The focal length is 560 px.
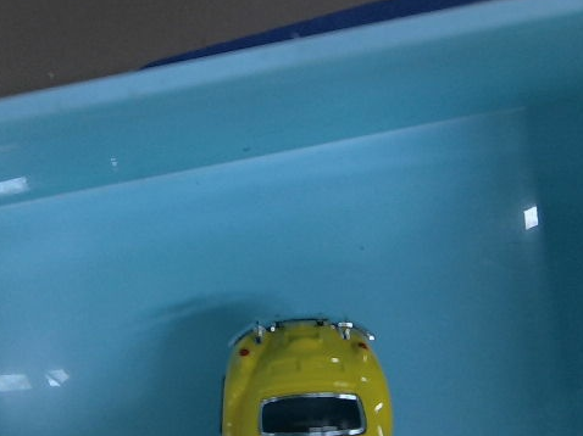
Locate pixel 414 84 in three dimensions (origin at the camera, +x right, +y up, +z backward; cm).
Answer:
(2.9, 3.1, -13.5)

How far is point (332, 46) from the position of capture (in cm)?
10.0

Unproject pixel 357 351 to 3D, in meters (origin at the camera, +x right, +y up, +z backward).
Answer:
(0.017, -0.035, -0.148)

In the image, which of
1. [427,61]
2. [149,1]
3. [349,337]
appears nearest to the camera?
[427,61]

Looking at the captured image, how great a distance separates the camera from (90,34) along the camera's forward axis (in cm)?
19.9

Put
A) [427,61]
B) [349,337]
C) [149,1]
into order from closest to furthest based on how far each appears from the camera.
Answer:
[427,61], [349,337], [149,1]

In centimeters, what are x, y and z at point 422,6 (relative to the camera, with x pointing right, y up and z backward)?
(4.6, 7.4, -20.2)

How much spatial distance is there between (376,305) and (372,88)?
0.096m

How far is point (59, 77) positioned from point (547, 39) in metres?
0.158

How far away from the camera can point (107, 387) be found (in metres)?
0.202

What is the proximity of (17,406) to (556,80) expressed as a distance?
212 mm

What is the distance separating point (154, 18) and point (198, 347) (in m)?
0.119

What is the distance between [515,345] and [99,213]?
0.517 ft

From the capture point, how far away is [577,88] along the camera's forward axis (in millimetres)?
191

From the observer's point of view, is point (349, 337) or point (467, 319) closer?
point (349, 337)

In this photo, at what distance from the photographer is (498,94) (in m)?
0.173

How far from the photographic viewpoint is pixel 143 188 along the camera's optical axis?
20.0 centimetres

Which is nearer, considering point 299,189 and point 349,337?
point 349,337

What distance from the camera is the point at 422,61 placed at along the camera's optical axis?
114mm

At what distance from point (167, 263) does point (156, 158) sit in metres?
0.048

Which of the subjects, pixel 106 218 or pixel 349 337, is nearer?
pixel 349 337

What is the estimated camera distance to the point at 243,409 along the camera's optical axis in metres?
0.137

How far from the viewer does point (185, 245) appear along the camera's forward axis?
0.201 metres
